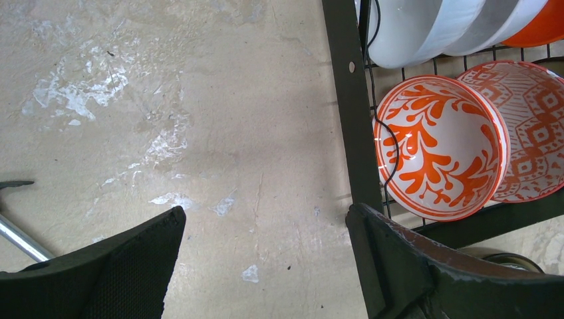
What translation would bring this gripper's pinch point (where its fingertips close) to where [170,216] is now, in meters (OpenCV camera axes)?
(-0.045, 0.000, -0.017)

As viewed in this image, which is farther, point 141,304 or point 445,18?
point 445,18

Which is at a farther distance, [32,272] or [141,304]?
[141,304]

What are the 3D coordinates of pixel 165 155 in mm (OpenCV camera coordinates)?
(-103, -6, 243)

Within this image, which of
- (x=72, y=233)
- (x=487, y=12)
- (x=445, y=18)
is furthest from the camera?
(x=72, y=233)

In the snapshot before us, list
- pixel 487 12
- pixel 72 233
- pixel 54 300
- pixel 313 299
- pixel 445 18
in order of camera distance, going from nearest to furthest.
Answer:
pixel 54 300 → pixel 445 18 → pixel 487 12 → pixel 72 233 → pixel 313 299

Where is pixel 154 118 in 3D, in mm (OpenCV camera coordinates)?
(-111, -37, 239)

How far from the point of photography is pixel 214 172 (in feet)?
0.830

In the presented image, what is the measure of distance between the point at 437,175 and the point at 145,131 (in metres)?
0.258

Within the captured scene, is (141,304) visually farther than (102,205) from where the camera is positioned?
No

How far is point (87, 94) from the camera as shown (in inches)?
8.92

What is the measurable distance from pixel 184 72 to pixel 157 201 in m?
0.112

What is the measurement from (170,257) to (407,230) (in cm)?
10.3

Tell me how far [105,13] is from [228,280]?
0.248 metres

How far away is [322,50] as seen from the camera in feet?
0.881

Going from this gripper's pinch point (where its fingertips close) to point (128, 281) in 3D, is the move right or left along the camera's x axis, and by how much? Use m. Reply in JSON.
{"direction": "left", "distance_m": 0.045}

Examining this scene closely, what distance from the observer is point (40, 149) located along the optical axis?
0.222 metres

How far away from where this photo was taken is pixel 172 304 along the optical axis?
0.825 ft

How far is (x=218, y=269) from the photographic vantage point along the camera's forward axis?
10.20 inches

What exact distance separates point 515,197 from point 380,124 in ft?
0.405

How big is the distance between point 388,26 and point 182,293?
0.967 ft

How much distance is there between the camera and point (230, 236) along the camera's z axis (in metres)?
0.260

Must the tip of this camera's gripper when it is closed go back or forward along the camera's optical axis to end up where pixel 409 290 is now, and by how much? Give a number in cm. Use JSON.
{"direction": "back", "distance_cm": 5.8}

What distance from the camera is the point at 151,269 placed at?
11.1cm

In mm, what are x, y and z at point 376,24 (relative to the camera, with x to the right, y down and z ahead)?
(79, -122, 251)

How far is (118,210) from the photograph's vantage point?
0.777ft

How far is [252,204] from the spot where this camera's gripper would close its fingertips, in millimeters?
117
